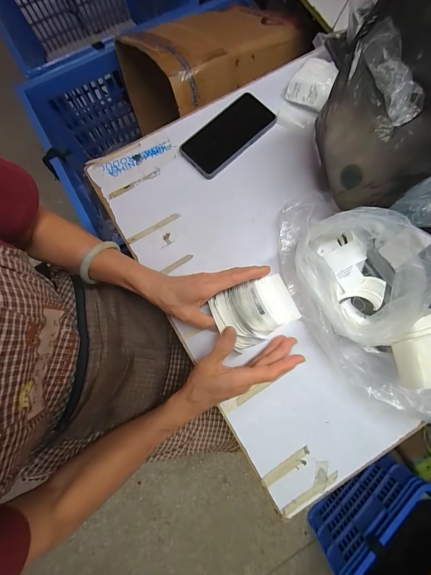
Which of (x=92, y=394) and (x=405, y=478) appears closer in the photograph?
(x=92, y=394)

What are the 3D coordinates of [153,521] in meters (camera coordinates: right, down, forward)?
(-0.239, 0.899, 0.975)

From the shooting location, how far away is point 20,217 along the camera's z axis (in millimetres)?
278

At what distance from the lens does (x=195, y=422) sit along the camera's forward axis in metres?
0.408

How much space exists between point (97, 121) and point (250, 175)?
3.103 ft

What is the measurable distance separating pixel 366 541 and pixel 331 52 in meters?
1.248

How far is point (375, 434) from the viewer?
1.139 ft

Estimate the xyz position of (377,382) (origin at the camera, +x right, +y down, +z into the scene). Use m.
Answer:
(0.221, 0.130, 0.341)

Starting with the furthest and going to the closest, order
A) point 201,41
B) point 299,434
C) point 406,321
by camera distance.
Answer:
point 201,41, point 299,434, point 406,321

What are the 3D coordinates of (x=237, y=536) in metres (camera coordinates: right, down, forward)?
(0.084, 0.960, 0.972)

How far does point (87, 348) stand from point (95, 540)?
1.093 metres

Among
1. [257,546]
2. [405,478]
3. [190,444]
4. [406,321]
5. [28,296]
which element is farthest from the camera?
[257,546]

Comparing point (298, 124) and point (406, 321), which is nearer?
point (406, 321)

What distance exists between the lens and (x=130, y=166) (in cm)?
43.3

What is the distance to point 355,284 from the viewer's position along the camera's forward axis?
1.113ft

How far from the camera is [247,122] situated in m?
0.435

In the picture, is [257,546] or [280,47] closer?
[280,47]

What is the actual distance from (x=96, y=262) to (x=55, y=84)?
83.2 centimetres

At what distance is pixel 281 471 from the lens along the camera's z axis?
34.0cm

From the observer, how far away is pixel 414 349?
289 millimetres

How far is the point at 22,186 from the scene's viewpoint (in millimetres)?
284

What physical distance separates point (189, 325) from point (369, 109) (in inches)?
13.48

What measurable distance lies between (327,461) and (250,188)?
422mm
